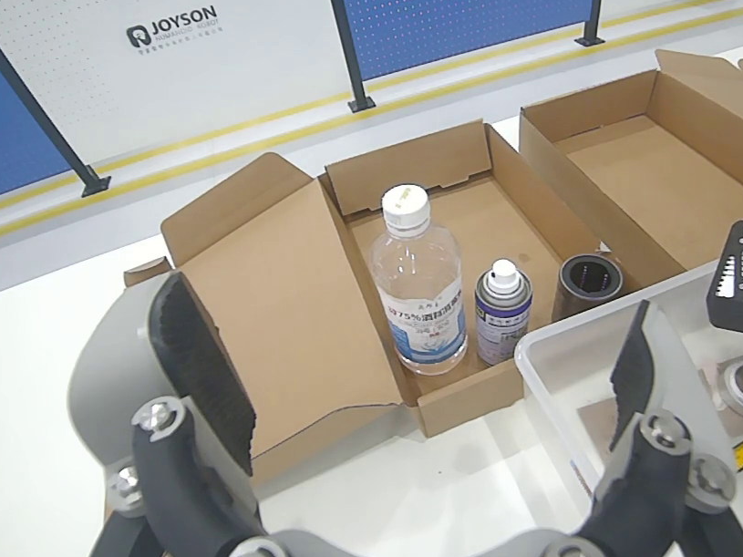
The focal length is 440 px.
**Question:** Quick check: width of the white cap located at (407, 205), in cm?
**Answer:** 3.0 cm

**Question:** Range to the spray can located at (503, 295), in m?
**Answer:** 0.328 m

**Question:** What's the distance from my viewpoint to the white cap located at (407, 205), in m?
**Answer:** 0.276 m

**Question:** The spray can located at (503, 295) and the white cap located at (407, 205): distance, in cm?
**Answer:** 10.6 cm

